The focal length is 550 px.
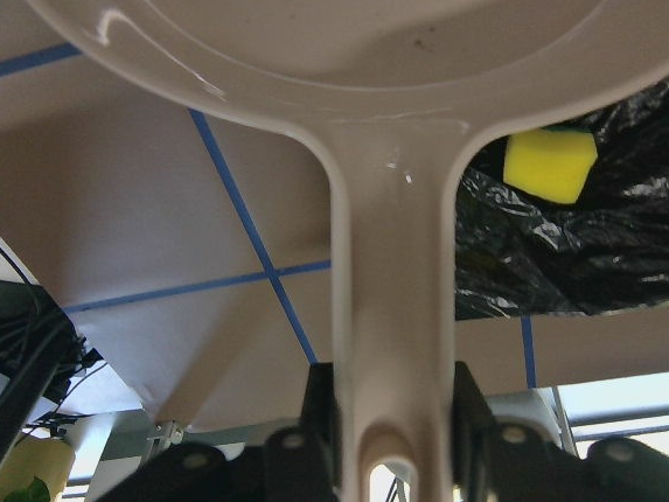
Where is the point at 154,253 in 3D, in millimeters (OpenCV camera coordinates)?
(-173, 3, 532)

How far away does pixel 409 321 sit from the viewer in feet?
0.442

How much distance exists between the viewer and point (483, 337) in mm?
583

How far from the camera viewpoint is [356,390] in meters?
0.136

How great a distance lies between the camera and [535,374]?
61.9 cm

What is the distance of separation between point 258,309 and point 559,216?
316mm

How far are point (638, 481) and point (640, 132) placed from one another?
0.335 meters

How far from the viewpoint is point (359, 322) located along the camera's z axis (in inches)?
5.36

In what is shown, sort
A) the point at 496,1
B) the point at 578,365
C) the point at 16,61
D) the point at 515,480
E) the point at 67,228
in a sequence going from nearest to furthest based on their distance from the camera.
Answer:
the point at 515,480 < the point at 496,1 < the point at 16,61 < the point at 67,228 < the point at 578,365

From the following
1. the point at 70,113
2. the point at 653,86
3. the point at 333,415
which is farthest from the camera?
the point at 70,113

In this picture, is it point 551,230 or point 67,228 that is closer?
point 551,230

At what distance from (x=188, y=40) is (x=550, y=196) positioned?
0.922 ft

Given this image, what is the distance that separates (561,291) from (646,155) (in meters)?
0.113

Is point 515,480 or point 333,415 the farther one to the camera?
point 333,415

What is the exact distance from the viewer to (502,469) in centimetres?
9.5

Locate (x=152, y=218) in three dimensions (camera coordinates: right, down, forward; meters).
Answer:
(-0.167, -0.029, 0.505)

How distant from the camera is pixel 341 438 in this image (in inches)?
5.28

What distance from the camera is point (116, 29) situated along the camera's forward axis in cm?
15.6

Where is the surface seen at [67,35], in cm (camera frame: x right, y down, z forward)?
(-6.8, -5.4, 14.0)

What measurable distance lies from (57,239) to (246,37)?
16.64 inches

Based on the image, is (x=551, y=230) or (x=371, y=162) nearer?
(x=371, y=162)

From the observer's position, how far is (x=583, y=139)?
0.349 m

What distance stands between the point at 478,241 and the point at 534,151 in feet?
0.271
